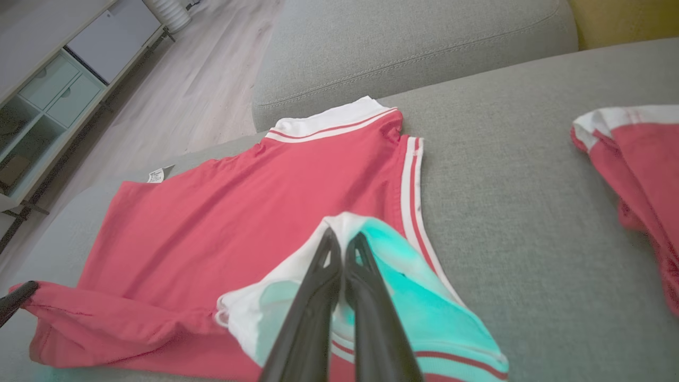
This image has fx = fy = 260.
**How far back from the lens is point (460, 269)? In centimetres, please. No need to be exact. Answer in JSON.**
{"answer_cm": 17}

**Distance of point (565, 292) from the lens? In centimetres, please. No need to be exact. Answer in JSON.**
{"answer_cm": 14}

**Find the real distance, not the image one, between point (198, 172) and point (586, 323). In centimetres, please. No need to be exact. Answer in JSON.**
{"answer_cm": 39}

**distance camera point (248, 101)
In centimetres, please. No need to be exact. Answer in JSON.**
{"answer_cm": 123}

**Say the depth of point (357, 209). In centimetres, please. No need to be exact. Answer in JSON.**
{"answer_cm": 21}

